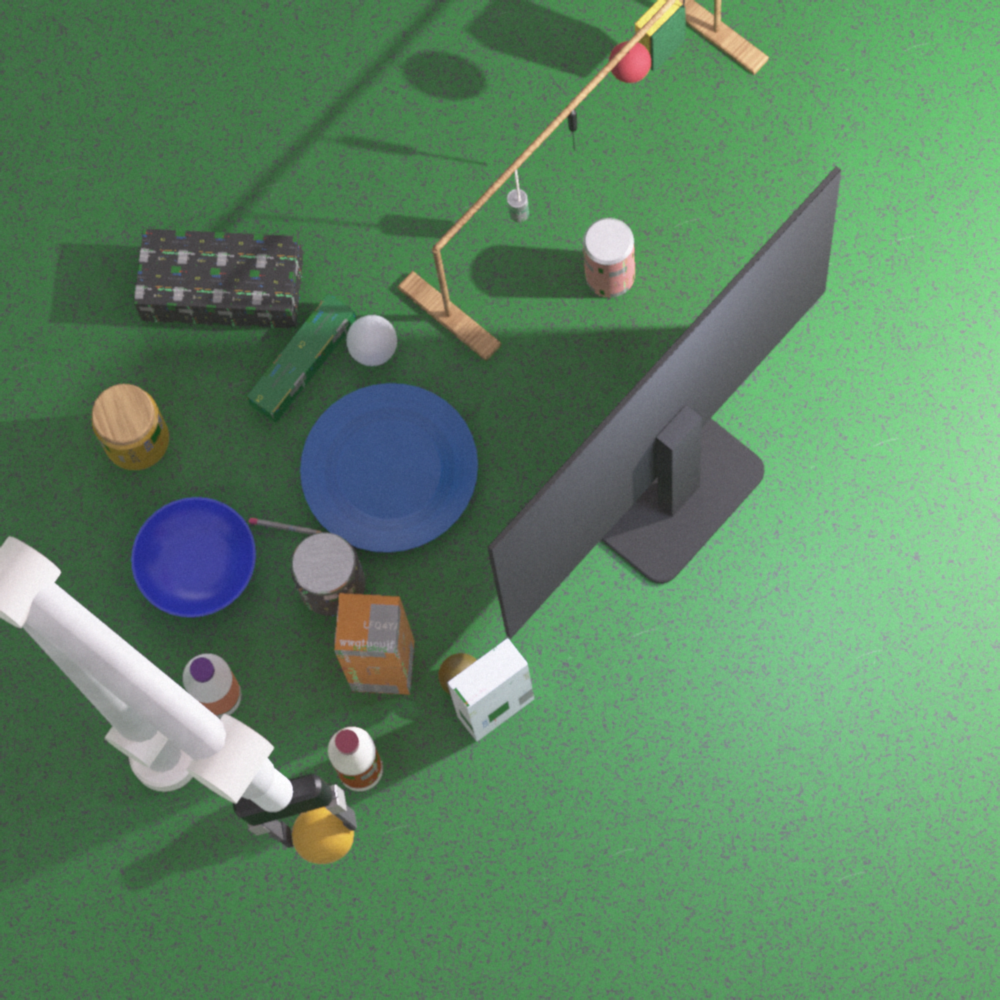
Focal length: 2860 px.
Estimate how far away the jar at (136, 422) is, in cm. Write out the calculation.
Real size ≈ 8.4 cm
Opposite edges: (101, 442), (158, 411)
Apparent size = √((158 - 101)² + (442 - 411)²) = 65 px
Distance from the camera = focal length · real size / apparent size = 2860 · 8.4 / 65 = 369.6 cm
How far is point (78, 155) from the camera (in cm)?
393.8
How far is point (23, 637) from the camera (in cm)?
372.9
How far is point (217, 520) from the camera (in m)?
3.745
